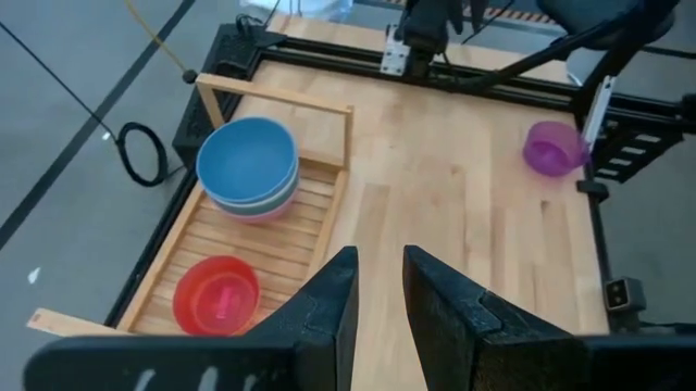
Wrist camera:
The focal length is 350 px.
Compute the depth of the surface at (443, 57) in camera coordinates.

82 cm.

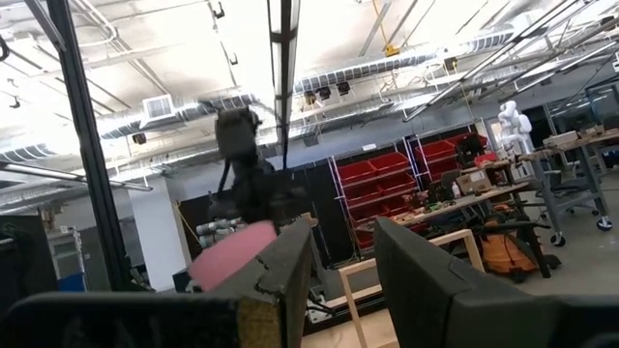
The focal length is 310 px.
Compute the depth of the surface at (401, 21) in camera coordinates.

340 cm.

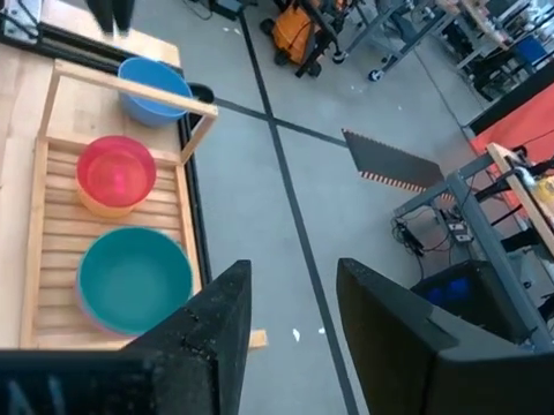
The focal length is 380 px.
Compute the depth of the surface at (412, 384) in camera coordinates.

7 cm.

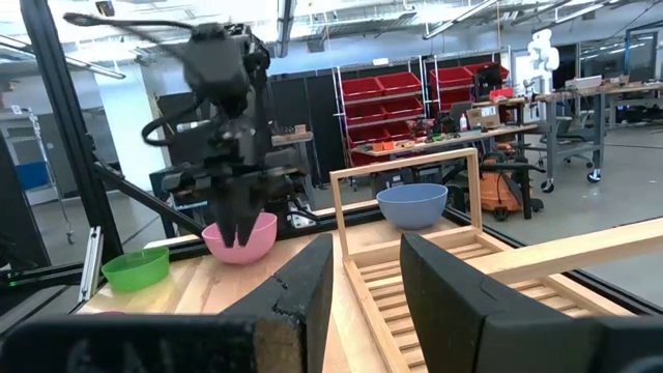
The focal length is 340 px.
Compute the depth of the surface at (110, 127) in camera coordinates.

446 cm.

